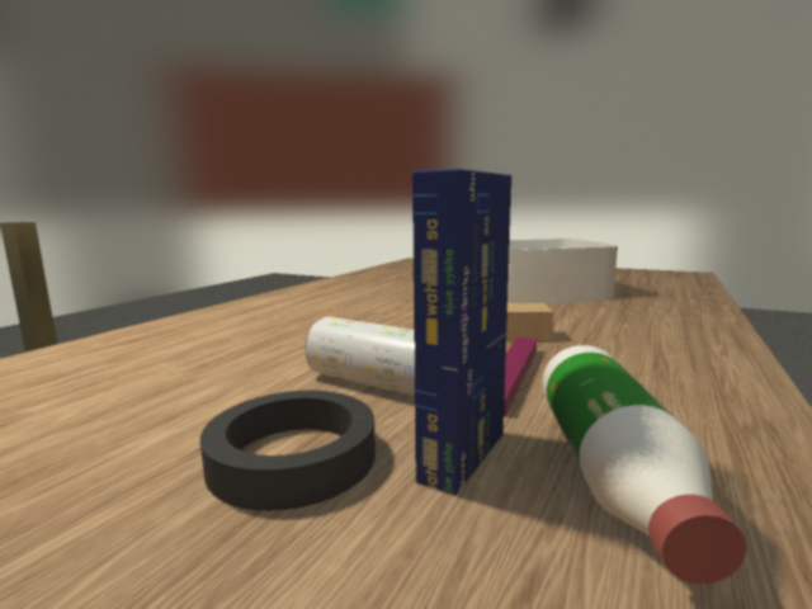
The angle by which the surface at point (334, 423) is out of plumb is 0°.
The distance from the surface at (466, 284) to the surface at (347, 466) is 12 centimetres.
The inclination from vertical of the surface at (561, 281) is 0°.
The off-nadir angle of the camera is 78°.
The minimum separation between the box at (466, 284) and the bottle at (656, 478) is 3 centimetres.
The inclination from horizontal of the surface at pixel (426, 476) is 90°.
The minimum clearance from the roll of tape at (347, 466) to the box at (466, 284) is 3 centimetres.
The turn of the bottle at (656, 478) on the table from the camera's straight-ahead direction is 5°.
